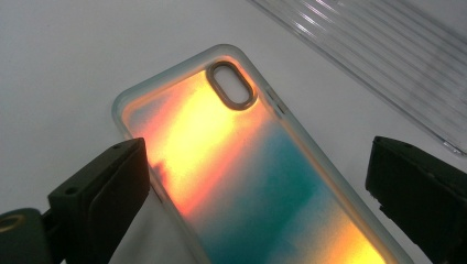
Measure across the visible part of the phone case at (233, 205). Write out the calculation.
Physical size ≈ 7.9 cm
Edges: (189, 241), (313, 140)
Size in the image = √((313 - 189)² + (241 - 140)²) = 160 px
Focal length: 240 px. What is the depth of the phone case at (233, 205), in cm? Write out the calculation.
Distance = focal length · physical size / size in the image = 240 · 7.9 / 160 = 11.8 cm
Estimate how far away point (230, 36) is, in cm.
14.8
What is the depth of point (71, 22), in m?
0.14
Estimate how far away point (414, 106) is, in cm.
14.5
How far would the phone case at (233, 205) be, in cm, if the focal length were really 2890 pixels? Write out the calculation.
Distance = focal length · physical size / size in the image = 2890 · 7.9 / 160 = 142.7 cm
